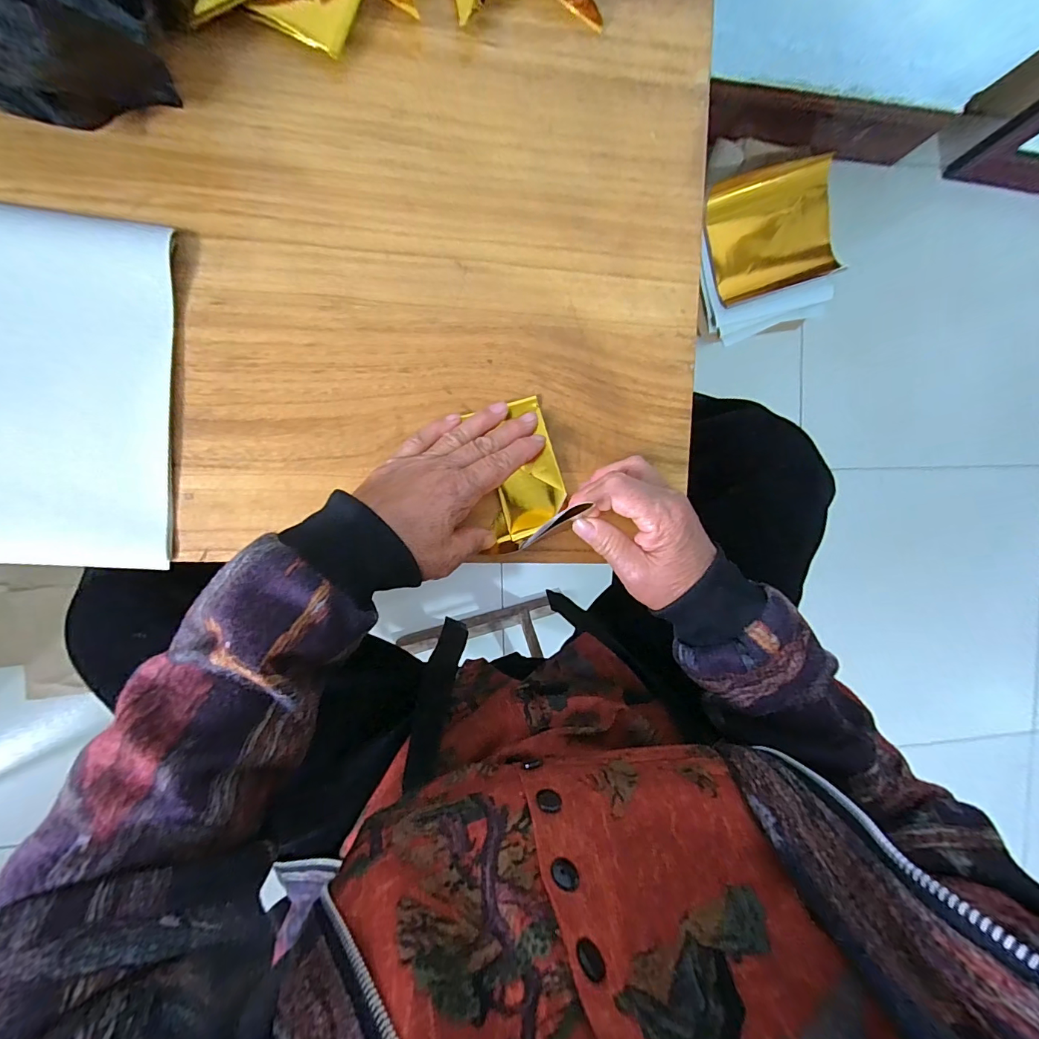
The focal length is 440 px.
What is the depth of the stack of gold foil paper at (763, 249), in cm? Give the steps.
Opposite edges: (769, 164), (768, 330)
Actual span ≈ 30.8 cm
Apparent span = √((769 − 768)² + (330 − 164)²) = 166 px
Depth = focal length × actual span ÷ apparent span = 440 × 30.8 ÷ 166 = 81.6 cm
